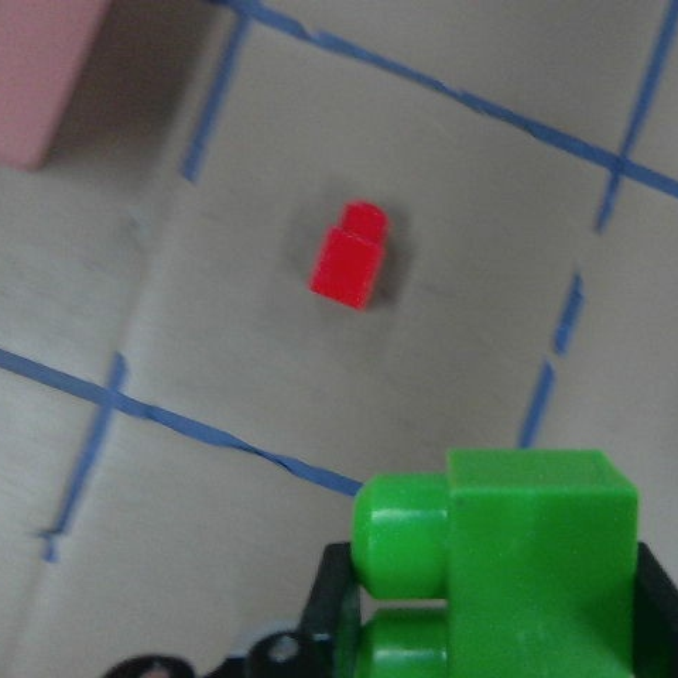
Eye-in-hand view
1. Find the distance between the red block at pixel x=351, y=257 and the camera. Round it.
38 cm
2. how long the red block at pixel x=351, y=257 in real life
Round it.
6 cm
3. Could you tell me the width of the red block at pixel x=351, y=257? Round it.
4 cm
